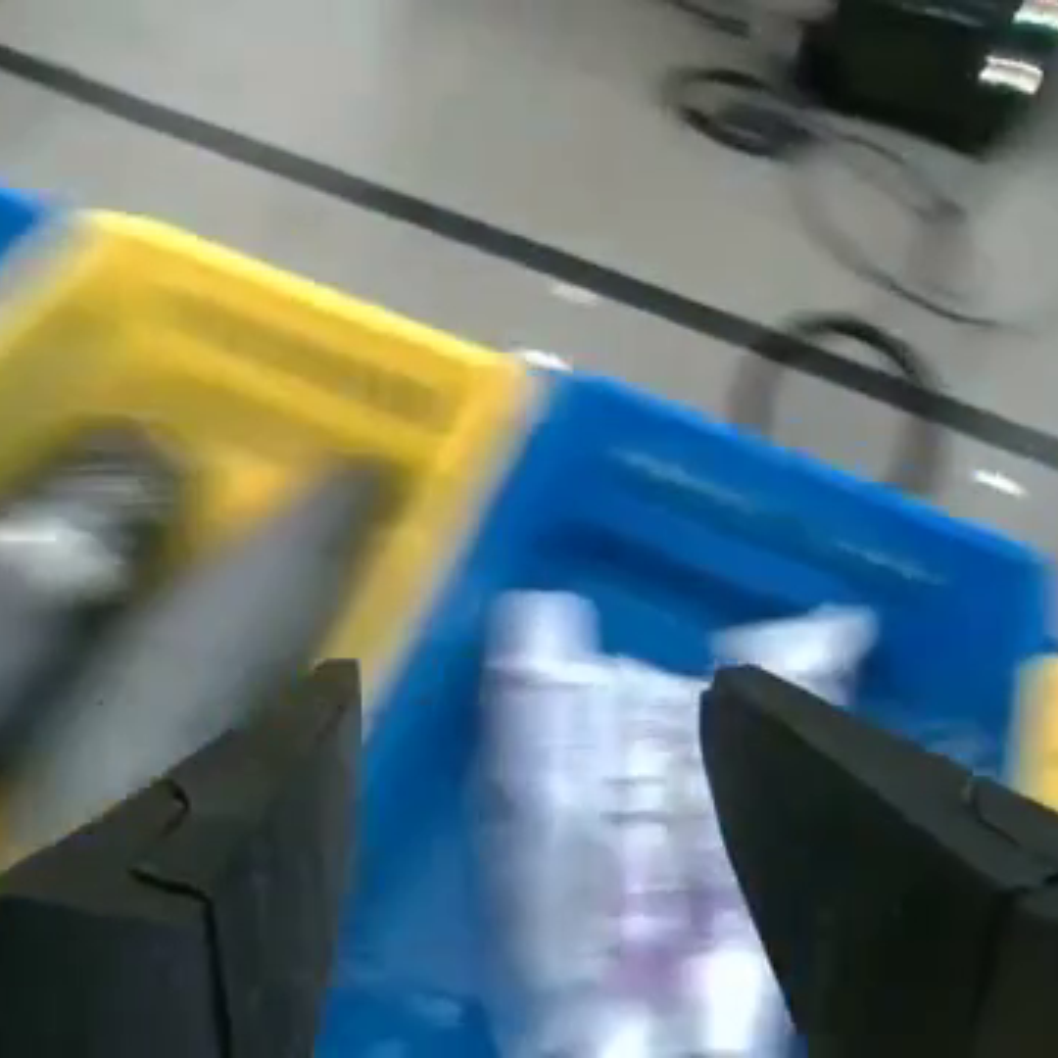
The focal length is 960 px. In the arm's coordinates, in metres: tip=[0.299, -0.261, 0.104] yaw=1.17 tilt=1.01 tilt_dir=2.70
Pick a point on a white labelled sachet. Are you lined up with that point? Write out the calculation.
White labelled sachet: at (624, 733)
Spot straight below the gripper: (454, 931)
Gap right in the picture ~ 0.038 m
Gap up in the picture ~ 0.042 m
Picture right, in the arm's axes = (cos(yaw), sin(yaw)) = (cos(1.17), sin(1.17)) = (0.390, 0.921)
Picture up, in the arm's axes = (-sin(yaw), cos(yaw)) = (-0.921, 0.390)
Move = gap right * picture right + gap up * picture up = 0.038 * (0.390, 0.921) + 0.042 * (-0.921, 0.390) = (-0.024, 0.051) m
New position = tip + move = (0.299, -0.261) + (-0.024, 0.051) = (0.275, -0.210) m
Length of the move = sqrt((-0.024)**2 + 0.051**2) = 0.056 m
Lined up (within 0.02 m)? 0.056 >= 0.02, so no
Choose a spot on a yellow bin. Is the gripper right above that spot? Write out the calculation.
Yellow bin: at (286, 336)
Spot straight below the gripper: (454, 931)
Gap right in the picture ~ -0.041 m
Gap up in the picture ~ 0.114 m
Picture right, in the arm's axes = (cos(yaw), sin(yaw)) = (cos(1.17), sin(1.17)) = (0.390, 0.921)
Picture up, in the arm's axes = (-sin(yaw), cos(yaw)) = (-0.921, 0.390)
Move = gap right * picture right + gap up * picture up = -0.041 * (0.390, 0.921) + 0.114 * (-0.921, 0.390) = (-0.121, 0.007) m
New position = tip + move = (0.299, -0.261) + (-0.121, 0.007) = (0.178, -0.254) m
Length of the move = sqrt((-0.121)**2 + 0.007**2) = 0.121 m
Lined up (within 0.02 m)? 0.121 >= 0.02, so no
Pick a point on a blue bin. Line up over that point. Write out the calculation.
Blue bin: at (783, 504)
Spot straight below the gripper: (454, 931)
Gap right in the picture ~ 0.068 m
Gap up in the picture ~ 0.079 m
Picture right, in the arm's axes = (cos(yaw), sin(yaw)) = (cos(1.17), sin(1.17)) = (0.390, 0.921)
Picture up, in the arm's axes = (-sin(yaw), cos(yaw)) = (-0.921, 0.390)
Move = gap right * picture right + gap up * picture up = 0.068 * (0.390, 0.921) + 0.079 * (-0.921, 0.390) = (-0.046, 0.093) m
New position = tip + move = (0.299, -0.261) + (-0.046, 0.093) = (0.253, -0.168) m
Length of the move = sqrt((-0.046)**2 + 0.093**2) = 0.104 m
Lined up already (within 0.02 m)? 0.104 >= 0.02, so no
